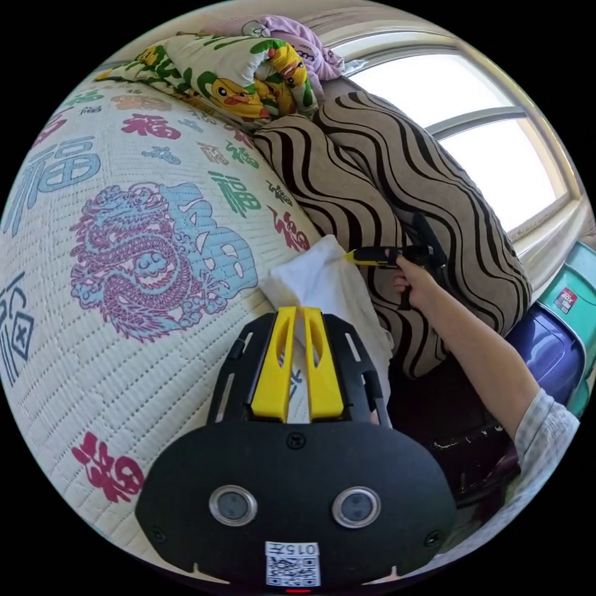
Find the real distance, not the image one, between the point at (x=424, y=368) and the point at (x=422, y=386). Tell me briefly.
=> Close to 2.1 in.
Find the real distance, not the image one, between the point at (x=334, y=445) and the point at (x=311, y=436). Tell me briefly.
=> Close to 0.3 in.
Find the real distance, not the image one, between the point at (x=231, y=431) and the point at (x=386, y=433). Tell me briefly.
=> Close to 2.1 in.
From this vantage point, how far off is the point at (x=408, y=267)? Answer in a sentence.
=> I'd say 9.6 in.
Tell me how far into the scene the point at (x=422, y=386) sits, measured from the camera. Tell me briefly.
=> 14.5 in, roughly.
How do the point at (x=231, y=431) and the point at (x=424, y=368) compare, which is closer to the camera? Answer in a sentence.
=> Pretty sure it's the point at (x=231, y=431).
